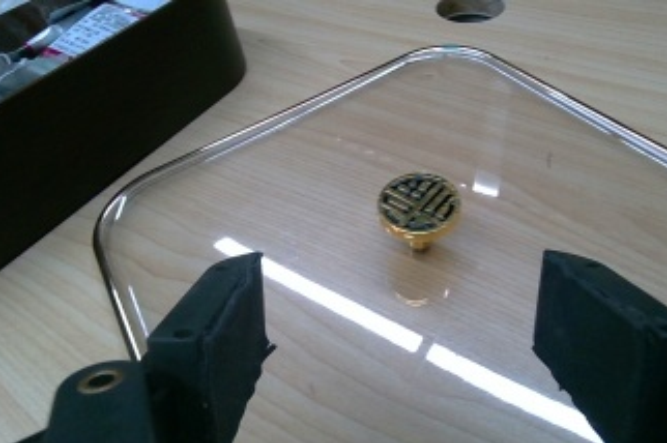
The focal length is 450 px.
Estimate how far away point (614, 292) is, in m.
0.08
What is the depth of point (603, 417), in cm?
7.7
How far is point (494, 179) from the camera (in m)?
0.22
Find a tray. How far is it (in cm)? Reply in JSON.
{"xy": [409, 404], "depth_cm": 15.9}
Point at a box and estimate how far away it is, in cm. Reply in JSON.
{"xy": [27, 160], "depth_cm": 20.8}
